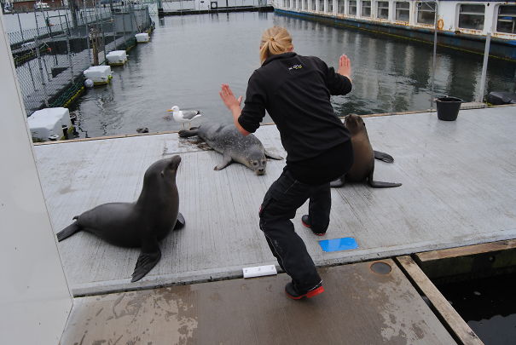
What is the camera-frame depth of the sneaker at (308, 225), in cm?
299.6
